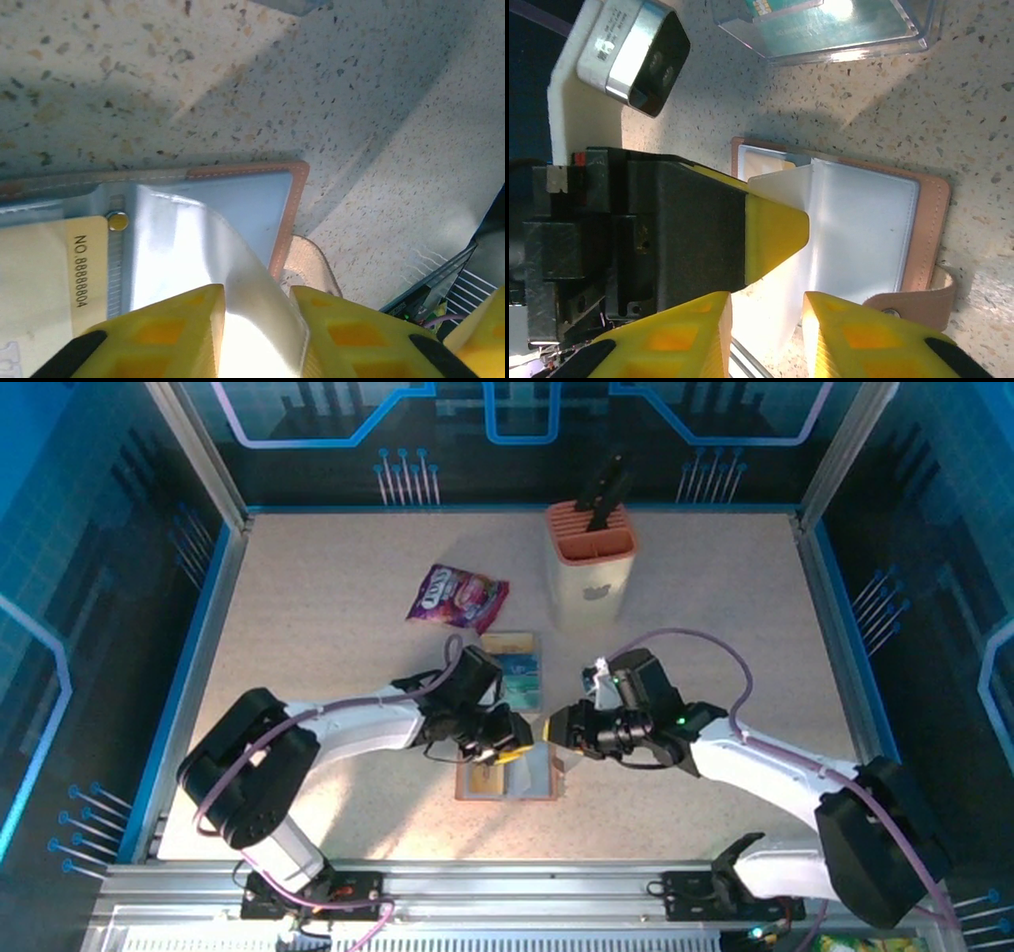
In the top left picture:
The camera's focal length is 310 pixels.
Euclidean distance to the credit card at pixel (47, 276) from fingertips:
5.7 centimetres
